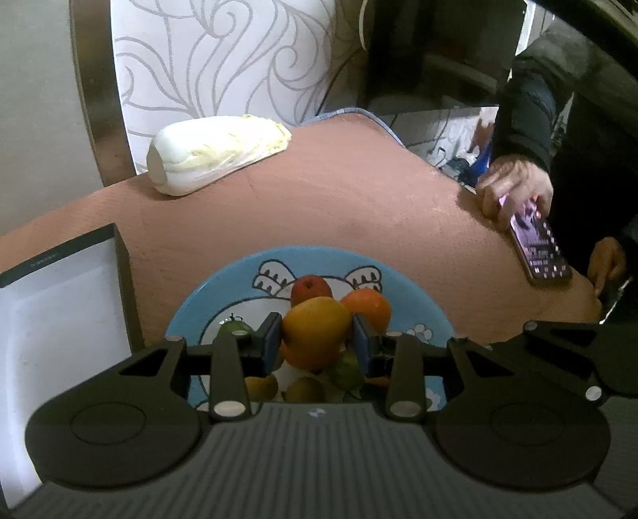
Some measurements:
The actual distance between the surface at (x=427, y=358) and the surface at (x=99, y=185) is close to 47.4 centimetres.
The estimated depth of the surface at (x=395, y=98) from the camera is 61.3 centimetres.
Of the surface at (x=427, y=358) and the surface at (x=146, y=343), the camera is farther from the surface at (x=146, y=343).
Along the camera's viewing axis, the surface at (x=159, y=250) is 26.3 centimetres out.
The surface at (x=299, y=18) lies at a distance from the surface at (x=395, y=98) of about 28.9 centimetres.
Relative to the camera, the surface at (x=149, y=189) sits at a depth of 33.0 centimetres.
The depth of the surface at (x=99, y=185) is 35.6 centimetres.
